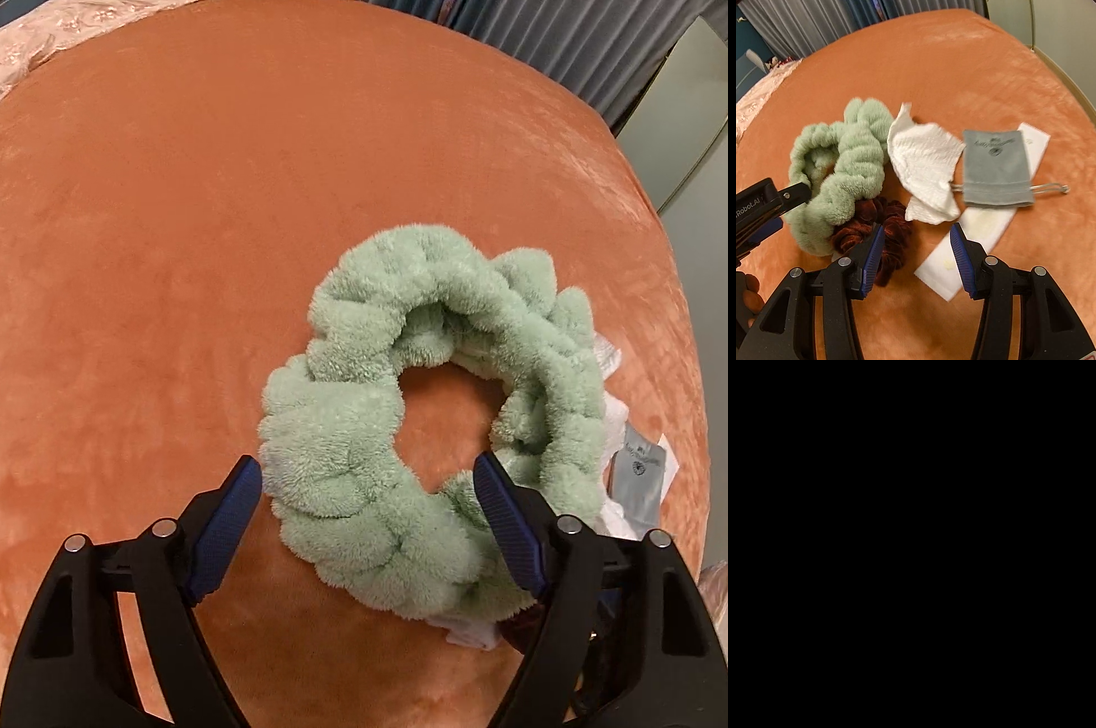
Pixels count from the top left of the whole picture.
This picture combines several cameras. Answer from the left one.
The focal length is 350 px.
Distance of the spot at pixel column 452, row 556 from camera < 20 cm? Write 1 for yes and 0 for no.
1

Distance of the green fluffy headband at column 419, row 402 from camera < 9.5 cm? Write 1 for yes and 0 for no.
0

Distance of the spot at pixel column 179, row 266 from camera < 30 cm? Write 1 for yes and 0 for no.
1

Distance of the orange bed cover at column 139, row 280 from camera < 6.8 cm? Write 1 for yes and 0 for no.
0

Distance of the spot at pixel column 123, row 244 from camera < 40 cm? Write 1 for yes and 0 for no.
1

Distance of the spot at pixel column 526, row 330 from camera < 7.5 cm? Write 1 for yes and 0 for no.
0

